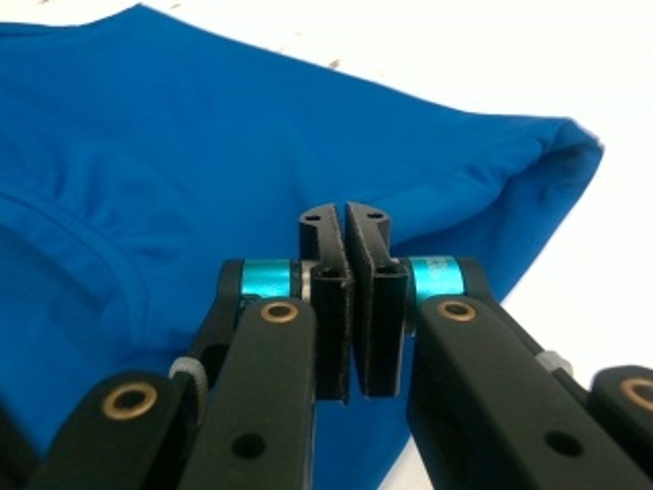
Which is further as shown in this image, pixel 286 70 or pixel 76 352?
pixel 286 70

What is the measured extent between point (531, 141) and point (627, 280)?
69mm

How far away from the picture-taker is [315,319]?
0.231ft

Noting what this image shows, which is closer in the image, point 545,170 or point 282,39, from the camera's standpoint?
point 545,170

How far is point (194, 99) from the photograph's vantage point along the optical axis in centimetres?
27.1

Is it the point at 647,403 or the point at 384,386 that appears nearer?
the point at 647,403

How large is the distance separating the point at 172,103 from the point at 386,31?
0.15 m

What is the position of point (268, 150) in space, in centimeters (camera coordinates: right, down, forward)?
(-3.1, -5.0, 23.4)

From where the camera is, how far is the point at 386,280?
0.271ft

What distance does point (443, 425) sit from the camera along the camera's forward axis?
6.9 centimetres

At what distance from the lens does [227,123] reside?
251 millimetres

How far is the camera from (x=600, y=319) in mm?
169

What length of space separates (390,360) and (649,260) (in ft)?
0.48

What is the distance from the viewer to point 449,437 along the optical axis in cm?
6.7

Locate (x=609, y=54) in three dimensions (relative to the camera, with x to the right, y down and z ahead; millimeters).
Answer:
(154, -104, 252)

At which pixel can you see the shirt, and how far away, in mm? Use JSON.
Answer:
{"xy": [170, 154], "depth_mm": 244}

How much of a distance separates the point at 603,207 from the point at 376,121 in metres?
0.11

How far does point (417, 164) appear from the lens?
0.22 meters
